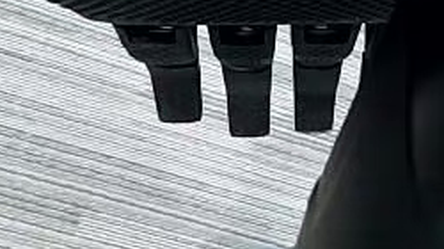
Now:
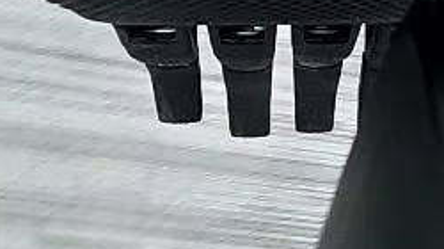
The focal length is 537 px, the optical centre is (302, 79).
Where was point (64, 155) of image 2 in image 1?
hidden
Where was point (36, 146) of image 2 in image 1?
hidden
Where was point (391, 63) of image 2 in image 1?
on the gripper
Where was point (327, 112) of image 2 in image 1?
on the gripper
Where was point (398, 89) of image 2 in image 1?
on the gripper
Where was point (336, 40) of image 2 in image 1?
on the gripper
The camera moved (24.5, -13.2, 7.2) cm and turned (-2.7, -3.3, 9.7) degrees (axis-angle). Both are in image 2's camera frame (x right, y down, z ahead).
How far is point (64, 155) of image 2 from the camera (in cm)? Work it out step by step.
Same point in image 1: hidden, so can't triangulate
Estimated depth ≈ 58.3 cm
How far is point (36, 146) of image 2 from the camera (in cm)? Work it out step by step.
Same point in image 1: hidden, so can't triangulate
Estimated depth ≈ 58.1 cm
